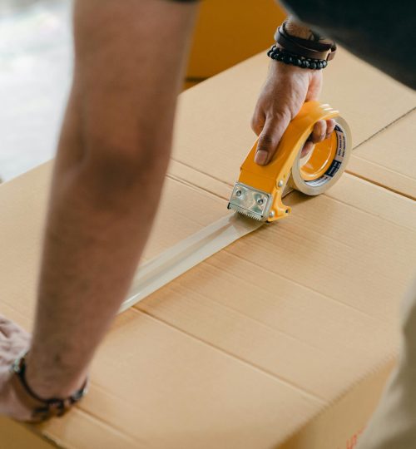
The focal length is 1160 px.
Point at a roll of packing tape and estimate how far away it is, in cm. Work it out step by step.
Pixel: (323, 162)
Edge pixels: (299, 190), (349, 130)
Size in pixels = √((349 − 299)² + (190 − 130)²) = 78 px
Physical size ≈ 10.2 cm
Distance = focal length × physical size / size in pixels = 1160 × 10.2 / 78 = 151.7 cm
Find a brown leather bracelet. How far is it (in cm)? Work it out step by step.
Pixel: (37, 402)
Edge pixels: (11, 378), (67, 411)
Size in pixels = √((67 − 11)² + (411 − 378)²) = 65 px
Physical size ≈ 6.3 cm
Distance = focal length × physical size / size in pixels = 1160 × 6.3 / 65 = 112.4 cm
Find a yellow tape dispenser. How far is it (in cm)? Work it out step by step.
Pixel: (292, 166)
Edge pixels: (239, 212), (345, 121)
Size in pixels = √((345 − 239)² + (212 − 121)²) = 140 px
Physical size ≈ 17.0 cm
Distance = focal length × physical size / size in pixels = 1160 × 17.0 / 140 = 140.9 cm
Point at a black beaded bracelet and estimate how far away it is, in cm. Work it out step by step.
Pixel: (295, 59)
Edge pixels: (267, 51), (325, 66)
Size in pixels = √((325 − 267)² + (66 − 51)²) = 60 px
Physical size ≈ 7.4 cm
Distance = focal length × physical size / size in pixels = 1160 × 7.4 / 60 = 143.1 cm
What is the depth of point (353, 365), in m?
1.231
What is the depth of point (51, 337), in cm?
106.3
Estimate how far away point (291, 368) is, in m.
1.221
